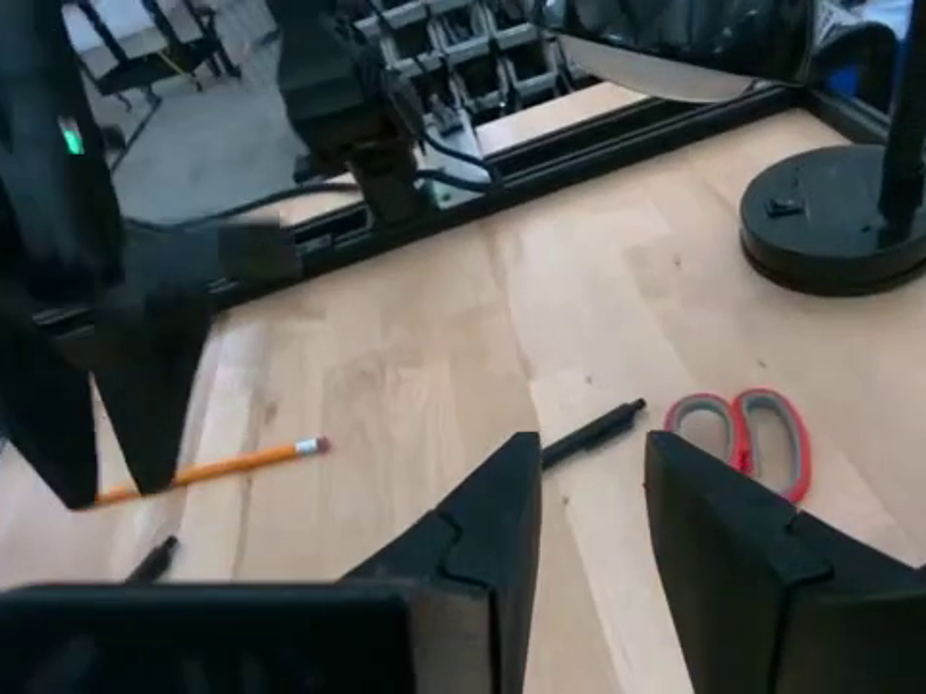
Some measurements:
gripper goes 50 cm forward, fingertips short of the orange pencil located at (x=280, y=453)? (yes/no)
no
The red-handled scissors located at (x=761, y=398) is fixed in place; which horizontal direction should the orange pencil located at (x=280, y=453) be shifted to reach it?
right
